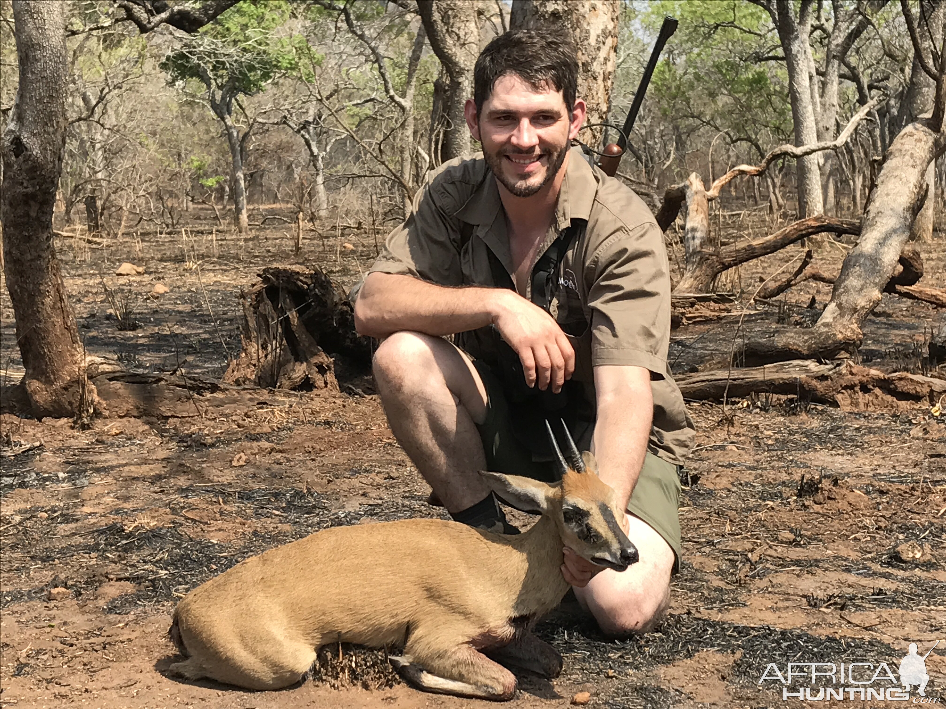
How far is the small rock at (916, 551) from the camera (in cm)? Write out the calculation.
Endpoints: (893, 551), (931, 551)
Actual span ≈ 14.9 cm
Span in pixels = 931 − 893 = 38 px
Focal length ≈ 1040 px
Distance = focal length × actual span / span in pixels = 1040 × 14.9 / 38 = 407.8 cm
